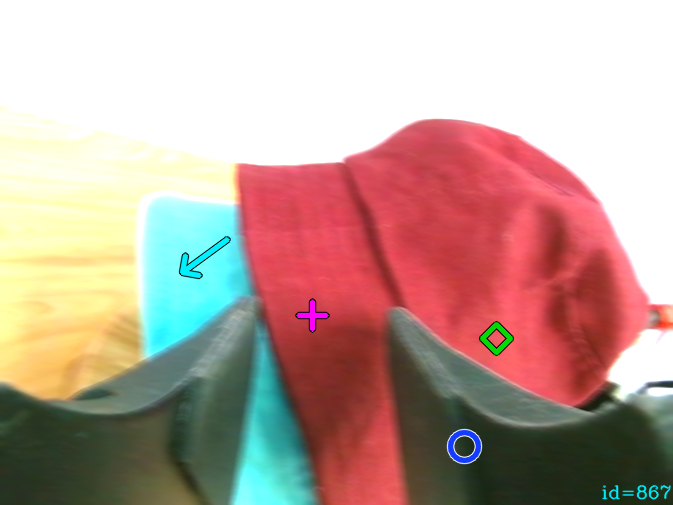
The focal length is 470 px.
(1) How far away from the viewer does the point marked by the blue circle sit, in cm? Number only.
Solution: 6.6
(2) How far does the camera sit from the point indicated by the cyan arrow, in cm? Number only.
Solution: 15.6
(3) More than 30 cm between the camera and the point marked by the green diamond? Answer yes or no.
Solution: no
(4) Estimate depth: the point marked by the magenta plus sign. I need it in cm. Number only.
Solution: 14.6
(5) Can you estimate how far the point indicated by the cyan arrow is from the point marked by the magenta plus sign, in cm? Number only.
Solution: 4.7
